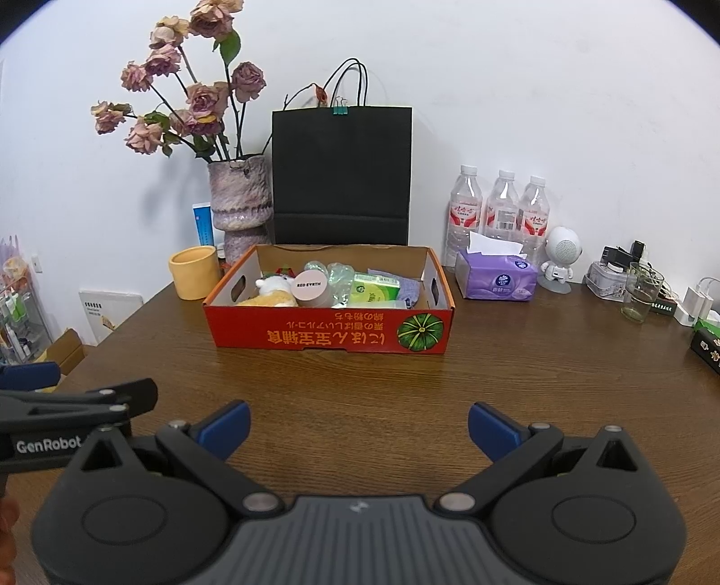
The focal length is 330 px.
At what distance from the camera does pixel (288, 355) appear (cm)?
43.6 cm.
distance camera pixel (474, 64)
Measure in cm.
47.3 cm.
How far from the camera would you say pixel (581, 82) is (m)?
0.429 m.
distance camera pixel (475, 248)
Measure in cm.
57.5 cm.
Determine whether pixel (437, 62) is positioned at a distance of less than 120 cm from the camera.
Yes.
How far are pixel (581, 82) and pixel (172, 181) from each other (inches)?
38.9 in.
